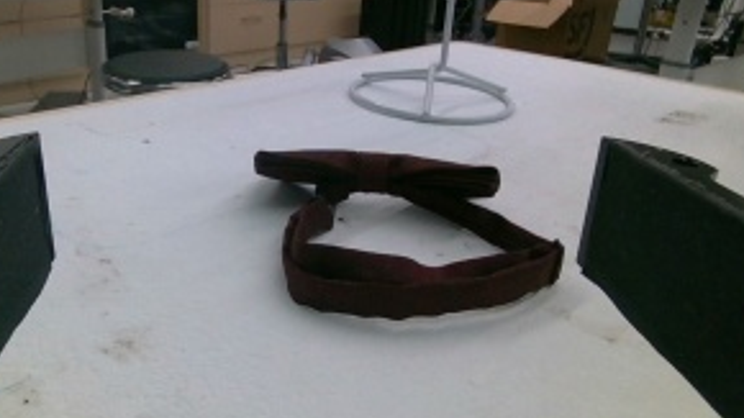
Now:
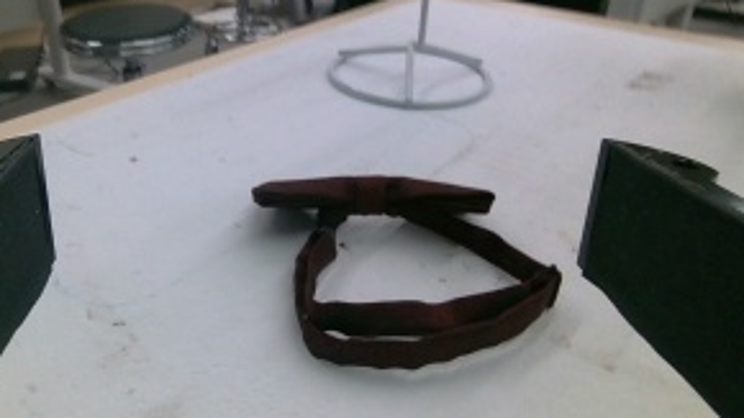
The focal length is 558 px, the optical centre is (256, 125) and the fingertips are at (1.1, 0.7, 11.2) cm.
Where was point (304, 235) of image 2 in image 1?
[302, 203]
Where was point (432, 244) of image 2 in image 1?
[434, 225]
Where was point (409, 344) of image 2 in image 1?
[393, 290]
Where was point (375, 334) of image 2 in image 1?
[361, 280]
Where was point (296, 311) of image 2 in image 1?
[283, 262]
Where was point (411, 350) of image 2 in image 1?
[395, 296]
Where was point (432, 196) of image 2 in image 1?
[435, 171]
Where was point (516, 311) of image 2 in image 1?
[512, 273]
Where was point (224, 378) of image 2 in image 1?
[201, 312]
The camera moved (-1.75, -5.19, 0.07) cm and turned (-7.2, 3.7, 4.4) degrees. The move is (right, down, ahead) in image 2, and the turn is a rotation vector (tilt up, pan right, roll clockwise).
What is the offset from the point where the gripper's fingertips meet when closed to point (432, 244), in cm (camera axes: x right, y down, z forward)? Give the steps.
Match in image 1: (434, 225)
Lens distortion: small
Without the rotation = (434, 225) rotated by (7.2, -3.7, -4.4) degrees = (397, 141)
Parallax in y = 141 − 244 = -103 px
Pixels from centre = 141 − 125 = 16 px
Depth = (focal length × move down − pixels from centre × move ahead) / parallax = (558 × (-5.19) − 16 × 0.07) / (-103) = (-2896.02 − 1.12) / (-103) = -2897.14 / (-103) = 28.1 cm
Right of the camera = (x − centre x) × depth / focal length = (432 − 256) × 28.1 / 558 = 8.9 cm
Down from the camera = (y − centre y) × depth / focal length = (244 − 125) × 28.1 / 558 = 6.0 cm
Offset = (right, down, depth) − fingertips = (8.9, 6.0, 28.1) − (1.1, 0.7, 11.2) = (7.8, 5.3, 16.9) cm
Between the fingers? no
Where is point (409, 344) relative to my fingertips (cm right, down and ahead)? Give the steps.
Match in image 1: (393, 290)
Lens distortion: small
Without the rotation = (393, 290) rotated by (7.2, -3.7, -4.4) degrees = (361, 205)
Parallax in y = 205 − 344 = -139 px
Pixels from centre = 205 − 125 = 80 px
Depth = (focal length × move down − pixels from centre × move ahead) / parallax = (558 × (-5.19) − 80 × 0.07) / (-139) = (-2896.02 − 5.6) / (-139) = -2901.62 / (-139) = 20.9 cm
Right of the camera = (x − centre x) × depth / focal length = (409 − 256) × 20.9 / 558 = 5.7 cm
Down from the camera = (y − centre y) × depth / focal length = (344 − 125) × 20.9 / 558 = 8.2 cm
Offset = (right, down, depth) − fingertips = (5.7, 8.2, 20.9) − (1.1, 0.7, 11.2) = (4.6, 7.5, 9.7) cm
Between the fingers? no
